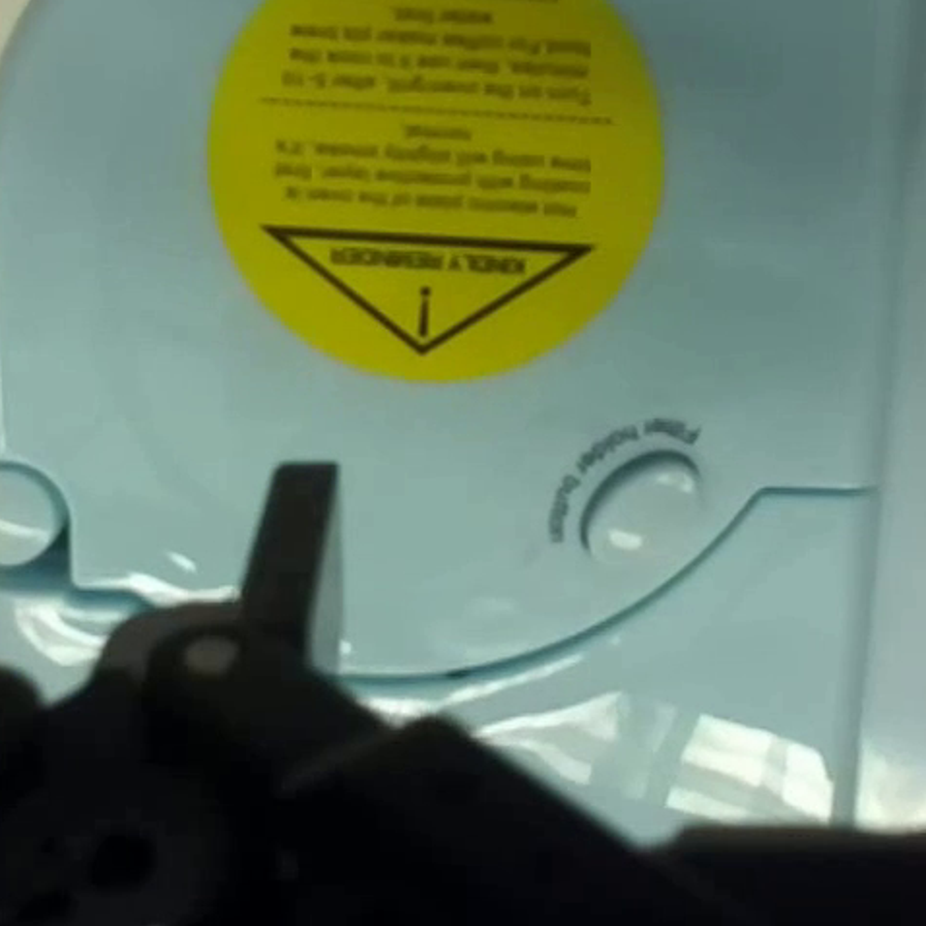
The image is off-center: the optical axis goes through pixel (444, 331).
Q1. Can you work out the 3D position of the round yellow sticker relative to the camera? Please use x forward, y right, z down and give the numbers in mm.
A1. (202, -2, -31)

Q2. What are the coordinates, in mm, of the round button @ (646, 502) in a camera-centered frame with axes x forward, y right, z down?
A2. (213, 31, 26)

